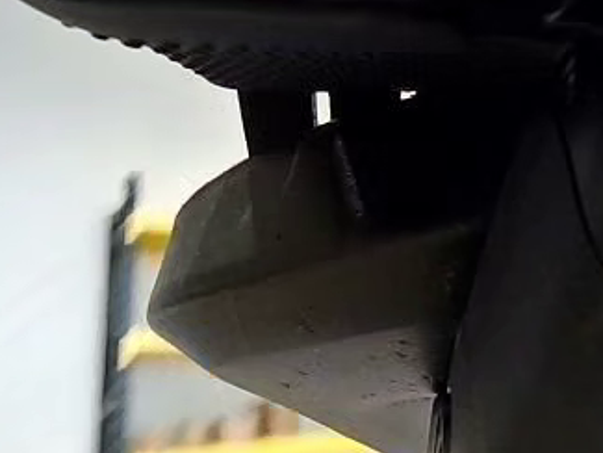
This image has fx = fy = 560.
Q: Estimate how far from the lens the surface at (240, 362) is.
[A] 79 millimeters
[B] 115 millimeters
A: B
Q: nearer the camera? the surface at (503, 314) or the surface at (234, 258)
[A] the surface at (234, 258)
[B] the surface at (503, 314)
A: B
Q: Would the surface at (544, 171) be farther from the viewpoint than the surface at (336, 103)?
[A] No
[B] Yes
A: A
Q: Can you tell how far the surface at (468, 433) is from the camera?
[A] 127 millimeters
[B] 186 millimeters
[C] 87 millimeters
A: C
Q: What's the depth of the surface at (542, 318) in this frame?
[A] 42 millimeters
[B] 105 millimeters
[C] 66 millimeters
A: C
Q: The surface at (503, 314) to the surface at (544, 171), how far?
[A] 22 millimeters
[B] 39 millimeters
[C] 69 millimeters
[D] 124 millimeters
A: A
